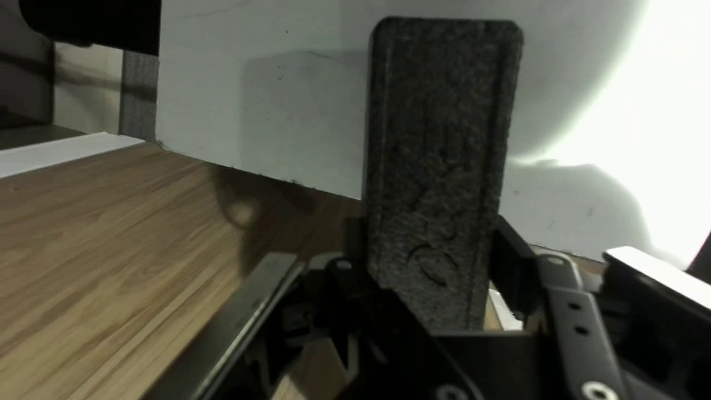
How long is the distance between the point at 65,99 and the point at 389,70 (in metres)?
1.56

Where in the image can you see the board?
[268, 78]

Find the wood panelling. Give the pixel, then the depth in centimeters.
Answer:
(123, 256), 68.2 centimeters

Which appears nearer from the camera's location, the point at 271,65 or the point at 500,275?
the point at 500,275

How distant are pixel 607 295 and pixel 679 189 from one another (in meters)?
0.13

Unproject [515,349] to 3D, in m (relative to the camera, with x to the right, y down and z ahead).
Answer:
(0.036, 0.034, 0.092)

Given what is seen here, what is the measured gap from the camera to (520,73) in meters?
0.20

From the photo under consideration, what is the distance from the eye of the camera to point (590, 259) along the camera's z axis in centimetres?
21.6

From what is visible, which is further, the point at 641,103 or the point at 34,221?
the point at 34,221

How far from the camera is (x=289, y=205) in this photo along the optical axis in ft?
3.51

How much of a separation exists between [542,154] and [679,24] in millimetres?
80

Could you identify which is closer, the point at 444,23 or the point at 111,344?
the point at 444,23

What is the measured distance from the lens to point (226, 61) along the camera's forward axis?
22.6 cm

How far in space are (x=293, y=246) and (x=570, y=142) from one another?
0.70 metres

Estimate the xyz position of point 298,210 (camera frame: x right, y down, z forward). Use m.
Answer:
(-0.146, 0.026, 1.048)

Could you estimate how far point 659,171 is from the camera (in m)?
0.20

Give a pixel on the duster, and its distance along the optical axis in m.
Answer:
[445,134], 0.150 m

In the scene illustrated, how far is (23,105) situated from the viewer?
1.32 meters

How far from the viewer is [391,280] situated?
0.539ft

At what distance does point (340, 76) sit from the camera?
0.22m
